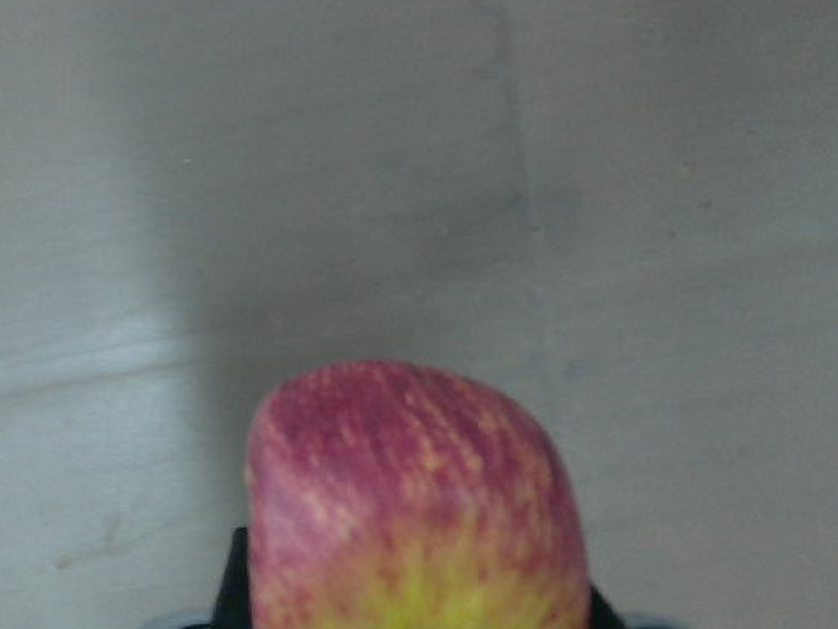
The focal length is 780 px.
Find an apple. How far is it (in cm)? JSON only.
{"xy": [419, 580], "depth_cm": 10.7}
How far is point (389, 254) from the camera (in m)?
0.212
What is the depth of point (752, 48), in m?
0.205
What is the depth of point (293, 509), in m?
0.114
